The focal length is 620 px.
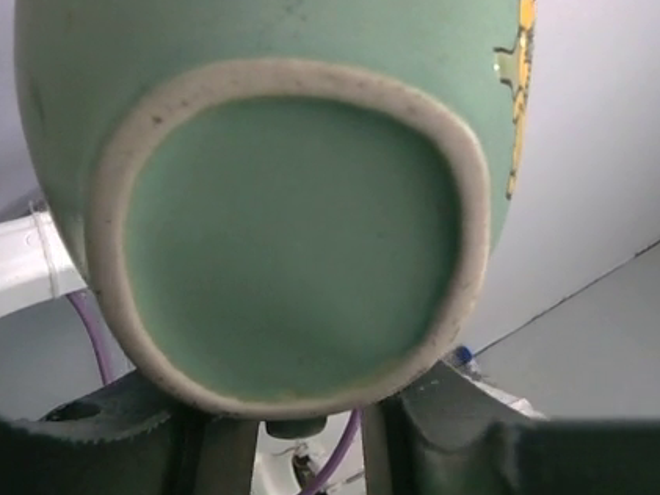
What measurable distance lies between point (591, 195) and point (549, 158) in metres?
0.369

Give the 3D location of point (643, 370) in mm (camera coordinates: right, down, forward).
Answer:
(1111, 435, 2168)

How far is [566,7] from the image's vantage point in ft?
3.413

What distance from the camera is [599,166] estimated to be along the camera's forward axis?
163.4 cm

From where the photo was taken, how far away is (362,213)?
62 millimetres

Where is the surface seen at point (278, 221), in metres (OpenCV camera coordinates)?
(-0.005, -0.003, 0.062)

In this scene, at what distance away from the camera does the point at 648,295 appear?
7.399 feet

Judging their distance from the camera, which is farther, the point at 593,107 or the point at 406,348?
the point at 593,107

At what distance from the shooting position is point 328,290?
68 millimetres

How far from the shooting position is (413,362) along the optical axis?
0.243 feet

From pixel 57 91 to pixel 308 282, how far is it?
32mm

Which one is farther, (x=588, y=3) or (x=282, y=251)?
(x=588, y=3)

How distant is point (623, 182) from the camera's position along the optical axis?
1795 millimetres

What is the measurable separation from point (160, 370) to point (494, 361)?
2.412 m

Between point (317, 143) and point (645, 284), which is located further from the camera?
point (645, 284)

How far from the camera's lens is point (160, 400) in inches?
3.21

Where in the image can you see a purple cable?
[331, 469]

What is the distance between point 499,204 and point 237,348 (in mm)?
33
